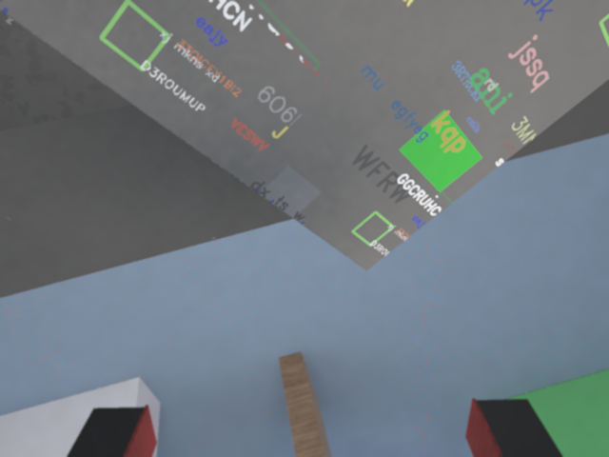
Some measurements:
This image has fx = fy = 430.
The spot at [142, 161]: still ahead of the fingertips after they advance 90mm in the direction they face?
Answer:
yes
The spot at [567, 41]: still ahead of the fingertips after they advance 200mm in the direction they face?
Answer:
no
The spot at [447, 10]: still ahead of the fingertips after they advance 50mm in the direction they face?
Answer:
yes
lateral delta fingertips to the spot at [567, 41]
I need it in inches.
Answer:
right by 4.2in
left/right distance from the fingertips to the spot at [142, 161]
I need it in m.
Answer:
left by 0.099m
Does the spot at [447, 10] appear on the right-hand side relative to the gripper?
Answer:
yes
